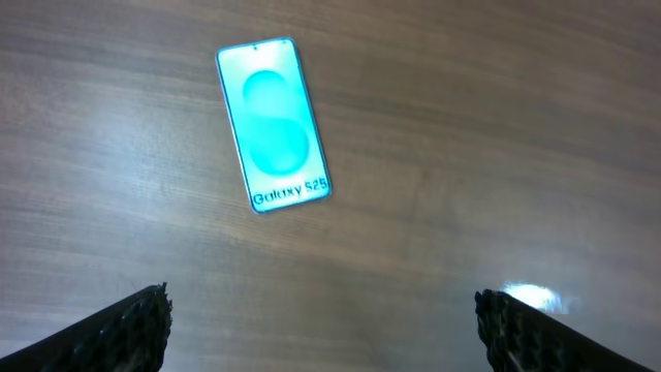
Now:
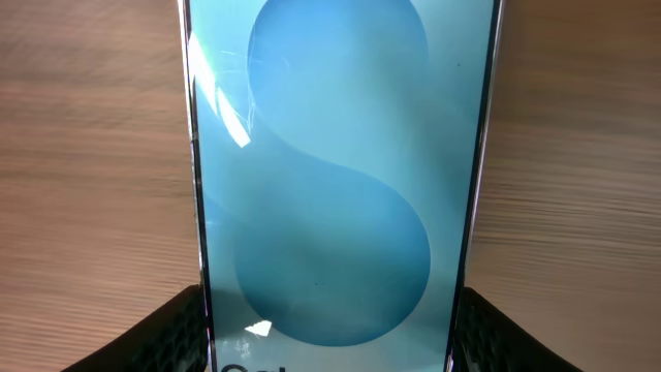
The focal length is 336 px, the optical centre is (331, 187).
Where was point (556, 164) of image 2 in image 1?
[488, 148]
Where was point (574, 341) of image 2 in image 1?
[510, 235]
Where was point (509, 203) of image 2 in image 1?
[472, 163]
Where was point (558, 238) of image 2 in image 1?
[494, 180]
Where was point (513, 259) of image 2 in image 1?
[477, 189]
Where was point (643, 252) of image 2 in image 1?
[528, 190]
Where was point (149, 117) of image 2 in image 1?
[334, 115]
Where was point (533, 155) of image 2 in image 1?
[479, 144]
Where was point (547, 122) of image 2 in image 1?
[482, 131]
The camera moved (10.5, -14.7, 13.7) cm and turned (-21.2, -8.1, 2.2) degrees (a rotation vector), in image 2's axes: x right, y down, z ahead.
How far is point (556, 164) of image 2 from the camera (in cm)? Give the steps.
Same point in image 1: (488, 148)
Lens distortion: small
With the camera's turn undone = (488, 148) rotated by (21.2, 8.1, -2.2) degrees = (573, -10)
Shift in y = -10 - 164 = -174 px
Pixels from centre = -10 - 187 = -197 px
Depth = (focal length · move down - pixels from centre · move ahead) / shift = (336 · (-14.7) - (-197) · 13.7) / (-174) = (-4939.2 - (-2698.9)) / (-174) = -2240.3 / (-174) = 12.9 cm
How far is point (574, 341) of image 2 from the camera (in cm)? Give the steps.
Same point in image 1: (510, 235)
Lens distortion: small
With the camera's turn undone = (510, 235) rotated by (21.2, 8.1, -2.2) degrees = (581, 99)
Shift in y = 99 - 341 = -242 px
Pixels from centre = 99 - 187 = -88 px
Depth = (focal length · move down - pixels from centre · move ahead) / shift = (336 · (-14.7) - (-88) · 13.7) / (-242) = (-4939.2 - (-1205.6)) / (-242) = -3733.6 / (-242) = 15.4 cm
